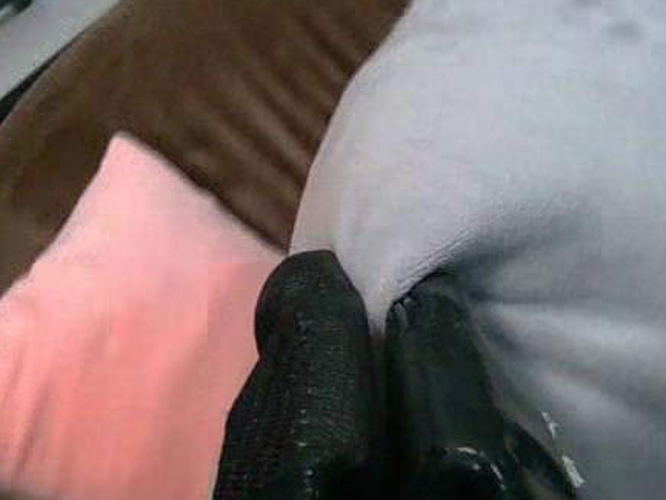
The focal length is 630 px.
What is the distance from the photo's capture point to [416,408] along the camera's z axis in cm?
6.4

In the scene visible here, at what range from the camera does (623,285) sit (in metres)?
0.10

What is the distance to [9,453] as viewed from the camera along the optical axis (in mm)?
377

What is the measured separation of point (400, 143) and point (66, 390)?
34.8cm

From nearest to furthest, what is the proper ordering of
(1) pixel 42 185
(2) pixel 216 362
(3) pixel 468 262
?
(3) pixel 468 262 → (2) pixel 216 362 → (1) pixel 42 185

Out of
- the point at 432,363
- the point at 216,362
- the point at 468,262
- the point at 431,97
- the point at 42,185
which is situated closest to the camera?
the point at 432,363

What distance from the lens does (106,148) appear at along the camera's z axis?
1.834ft

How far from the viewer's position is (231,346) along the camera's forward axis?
43.3 centimetres

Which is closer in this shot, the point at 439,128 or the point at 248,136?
the point at 439,128

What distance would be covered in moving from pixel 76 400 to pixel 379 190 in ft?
1.15

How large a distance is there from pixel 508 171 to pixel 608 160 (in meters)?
0.02

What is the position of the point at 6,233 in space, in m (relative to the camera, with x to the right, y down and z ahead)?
(-0.280, -0.014, 0.530)

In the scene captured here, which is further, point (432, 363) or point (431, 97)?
point (431, 97)

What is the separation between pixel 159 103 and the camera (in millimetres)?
574

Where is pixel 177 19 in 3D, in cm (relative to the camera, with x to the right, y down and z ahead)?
(-14.6, -21.8, 58.5)

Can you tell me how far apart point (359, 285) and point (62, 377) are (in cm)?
35.7

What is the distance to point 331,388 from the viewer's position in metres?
0.07

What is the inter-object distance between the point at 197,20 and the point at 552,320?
0.56 meters

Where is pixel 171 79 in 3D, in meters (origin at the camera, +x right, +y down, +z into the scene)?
(-0.150, -0.159, 0.577)

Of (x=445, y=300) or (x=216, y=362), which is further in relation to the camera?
(x=216, y=362)

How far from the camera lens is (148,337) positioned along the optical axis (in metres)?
0.41

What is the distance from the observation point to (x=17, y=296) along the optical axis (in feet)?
1.35

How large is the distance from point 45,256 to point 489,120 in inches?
16.21
